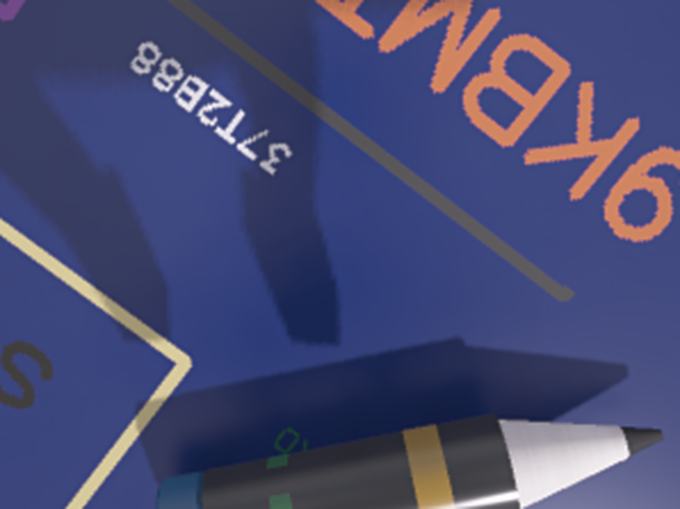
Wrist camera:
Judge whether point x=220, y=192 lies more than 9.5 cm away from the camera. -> yes
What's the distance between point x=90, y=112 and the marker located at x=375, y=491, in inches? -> 3.1 in
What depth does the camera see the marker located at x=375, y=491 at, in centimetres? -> 14.3 cm
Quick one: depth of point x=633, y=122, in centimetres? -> 14.8 cm
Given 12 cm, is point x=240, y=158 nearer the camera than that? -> no
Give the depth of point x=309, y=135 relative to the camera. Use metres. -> 0.148 m
